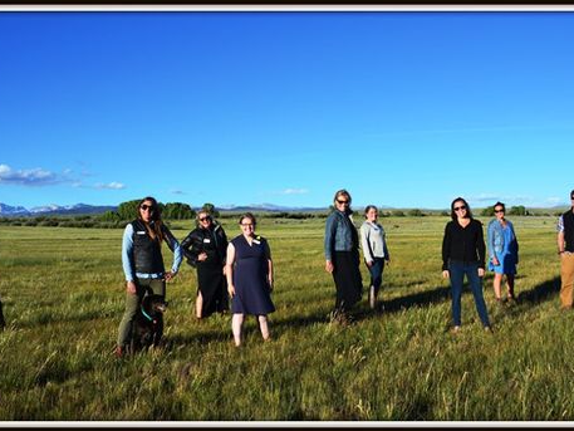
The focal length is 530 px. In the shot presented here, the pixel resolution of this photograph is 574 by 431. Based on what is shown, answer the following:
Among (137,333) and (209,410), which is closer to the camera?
(209,410)

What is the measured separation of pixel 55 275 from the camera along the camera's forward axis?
754 inches

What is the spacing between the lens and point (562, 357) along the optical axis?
6.59 m

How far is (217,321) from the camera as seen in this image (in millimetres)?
9343

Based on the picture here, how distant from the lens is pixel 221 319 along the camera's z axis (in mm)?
9436

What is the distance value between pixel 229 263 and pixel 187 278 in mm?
10728

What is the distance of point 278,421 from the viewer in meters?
4.73

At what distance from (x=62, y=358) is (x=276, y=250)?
30109mm

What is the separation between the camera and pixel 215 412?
4.89 m

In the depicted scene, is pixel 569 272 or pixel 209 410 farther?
pixel 569 272

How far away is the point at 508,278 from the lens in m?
11.3

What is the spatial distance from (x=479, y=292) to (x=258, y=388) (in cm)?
437

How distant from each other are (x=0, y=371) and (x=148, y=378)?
181cm

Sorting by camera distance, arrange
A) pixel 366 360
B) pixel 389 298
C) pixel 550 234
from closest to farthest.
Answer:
pixel 366 360
pixel 389 298
pixel 550 234

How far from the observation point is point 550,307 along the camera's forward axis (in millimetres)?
10438

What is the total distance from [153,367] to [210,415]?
163 centimetres

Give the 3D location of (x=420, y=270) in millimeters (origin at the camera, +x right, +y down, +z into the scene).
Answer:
(4959, 2060, 19676)

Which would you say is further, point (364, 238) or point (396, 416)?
point (364, 238)

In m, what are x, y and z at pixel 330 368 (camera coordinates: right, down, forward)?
(0.51, 1.79, 6.19)

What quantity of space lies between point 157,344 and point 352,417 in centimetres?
316

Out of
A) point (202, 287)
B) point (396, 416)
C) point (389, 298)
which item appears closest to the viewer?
point (396, 416)

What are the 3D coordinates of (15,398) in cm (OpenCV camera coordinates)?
(-267, 181, 525)

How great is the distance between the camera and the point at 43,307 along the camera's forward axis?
1154 cm
